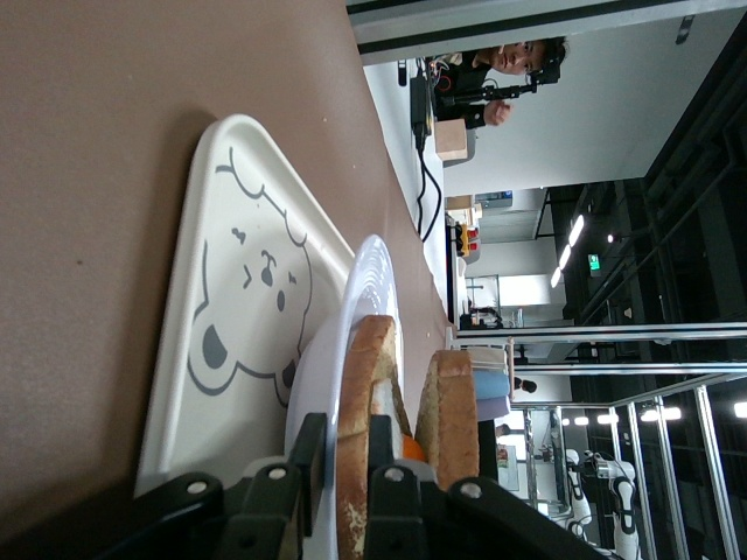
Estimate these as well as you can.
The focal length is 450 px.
In camera coordinates, the plate near <369, 291> has a depth of 25 centimeters.
The gripper is lined up with the plate near <369, 291> once it moves 1 centimeter to the right and 5 centimeters up.
